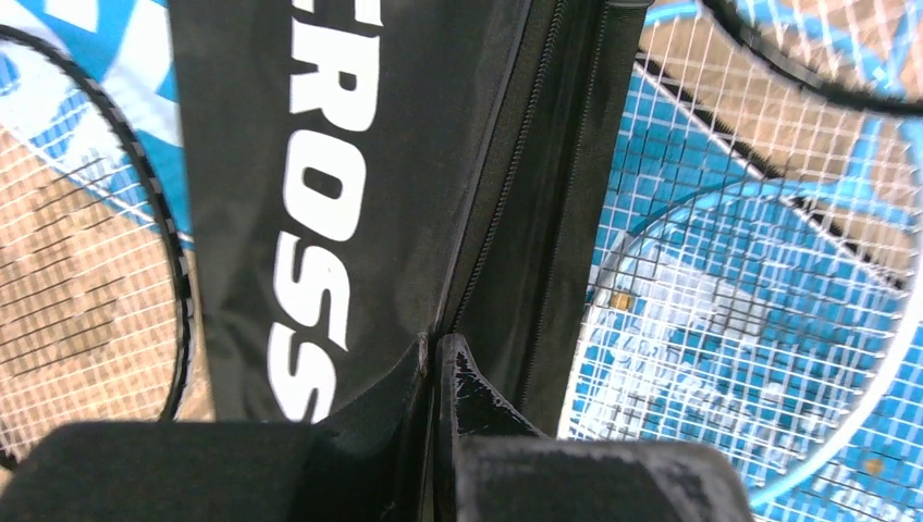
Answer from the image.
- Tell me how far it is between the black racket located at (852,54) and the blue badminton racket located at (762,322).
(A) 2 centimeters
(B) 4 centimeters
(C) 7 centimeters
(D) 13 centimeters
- (D) 13 centimeters
